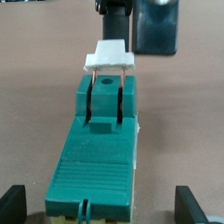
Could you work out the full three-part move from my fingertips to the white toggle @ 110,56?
0.6 cm to the right; 9.7 cm up; 4.1 cm forward.
